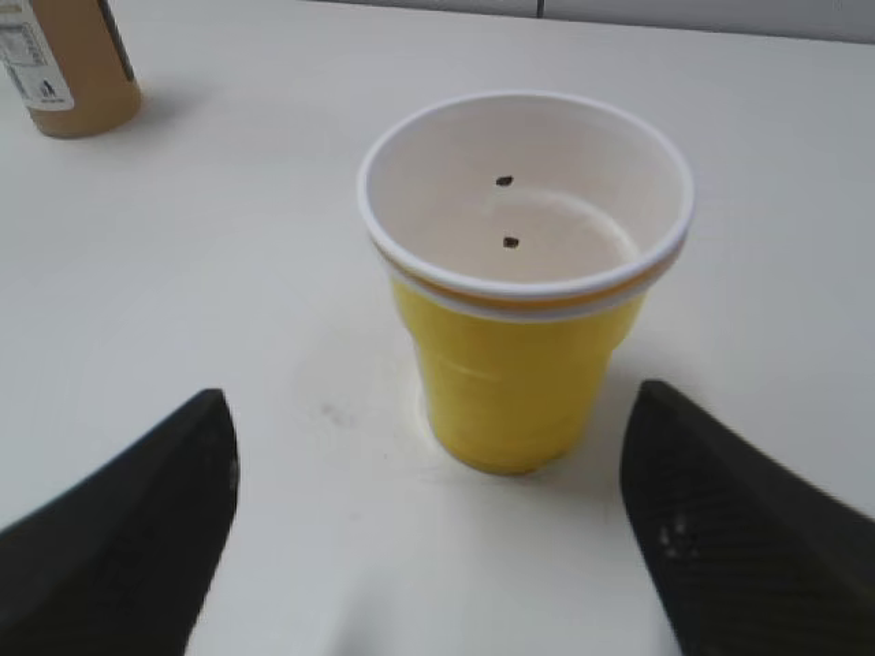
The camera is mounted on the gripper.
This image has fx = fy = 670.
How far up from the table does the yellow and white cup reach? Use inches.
It stands 3.3 inches high.

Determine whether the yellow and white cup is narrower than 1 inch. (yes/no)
no

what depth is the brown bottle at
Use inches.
Maybe 11.4 inches.

